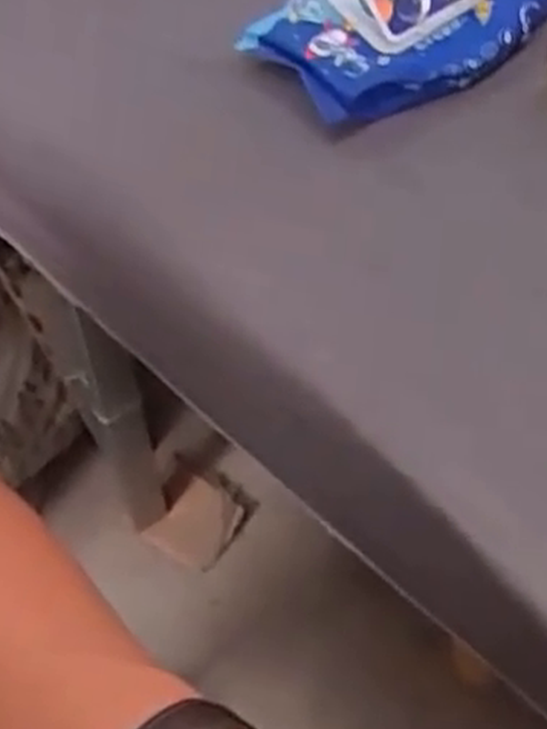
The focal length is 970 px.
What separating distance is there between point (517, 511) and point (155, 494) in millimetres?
763

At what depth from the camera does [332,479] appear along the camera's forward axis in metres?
0.500

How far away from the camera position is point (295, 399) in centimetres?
48.2

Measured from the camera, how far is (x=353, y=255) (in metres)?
0.508

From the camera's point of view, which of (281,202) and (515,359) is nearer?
(515,359)

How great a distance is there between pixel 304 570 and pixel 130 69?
2.293ft

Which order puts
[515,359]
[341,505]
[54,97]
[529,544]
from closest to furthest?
1. [529,544]
2. [515,359]
3. [341,505]
4. [54,97]

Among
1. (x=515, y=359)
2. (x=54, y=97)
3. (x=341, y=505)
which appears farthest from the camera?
(x=54, y=97)

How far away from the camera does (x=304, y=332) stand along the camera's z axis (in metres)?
0.477

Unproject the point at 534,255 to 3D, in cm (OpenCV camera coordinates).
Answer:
(13.7, -5.7, 49.4)

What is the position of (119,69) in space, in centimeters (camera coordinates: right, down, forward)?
(-9.4, -18.2, 60.2)

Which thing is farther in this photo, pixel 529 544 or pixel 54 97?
pixel 54 97

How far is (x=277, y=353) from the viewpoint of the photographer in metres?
0.474

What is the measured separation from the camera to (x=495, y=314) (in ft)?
1.562

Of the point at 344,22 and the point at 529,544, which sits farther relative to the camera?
the point at 344,22

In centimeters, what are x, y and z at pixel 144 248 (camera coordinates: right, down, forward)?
(-6.8, -6.3, 52.7)

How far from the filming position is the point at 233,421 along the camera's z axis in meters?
0.559

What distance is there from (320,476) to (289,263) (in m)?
0.111

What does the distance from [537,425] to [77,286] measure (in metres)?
0.302

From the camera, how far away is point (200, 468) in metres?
1.164

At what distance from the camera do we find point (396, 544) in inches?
19.11

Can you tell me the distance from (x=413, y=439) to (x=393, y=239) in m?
0.125

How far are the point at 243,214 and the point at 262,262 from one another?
0.128 feet
